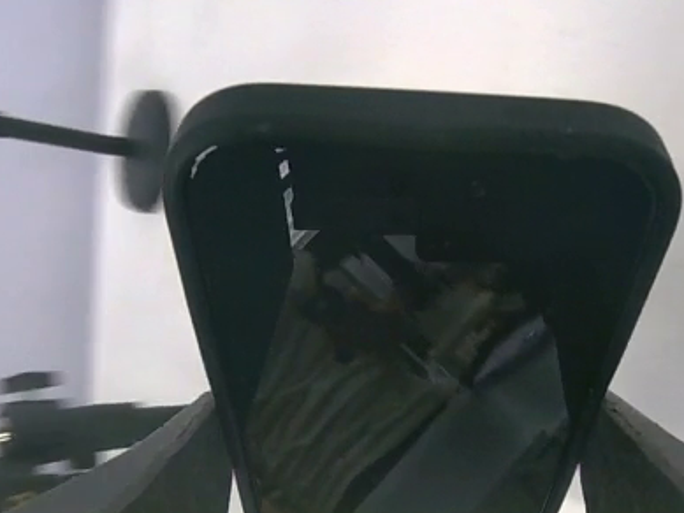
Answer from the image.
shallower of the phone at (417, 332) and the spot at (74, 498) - The spot at (74, 498)
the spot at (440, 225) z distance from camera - 0.101 metres
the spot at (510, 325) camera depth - 0.112 metres
